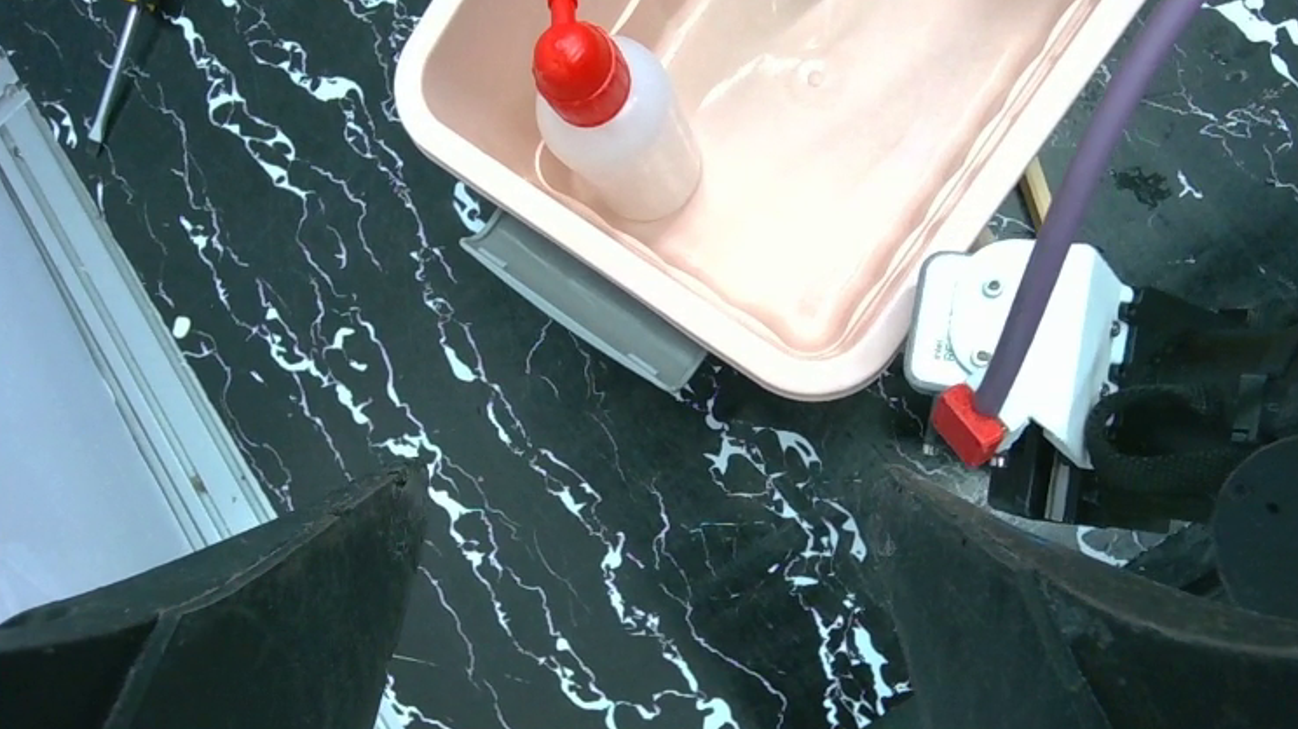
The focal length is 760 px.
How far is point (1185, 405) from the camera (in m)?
0.225
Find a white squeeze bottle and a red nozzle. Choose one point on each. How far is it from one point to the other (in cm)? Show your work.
White squeeze bottle: at (613, 124), depth ≈ 30.3 cm
Red nozzle: at (581, 74), depth ≈ 27.3 cm
Difference across the image ≈ 1.3 cm
Depth difference = 30.3 - 27.3 = 3.0 cm
Distance = sqrt(difference across the image^2 + depth difference^2) = sqrt(1.3^2 + 3.0^2) = 3.3 cm
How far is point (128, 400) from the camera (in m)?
0.516
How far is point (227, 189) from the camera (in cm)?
46.6
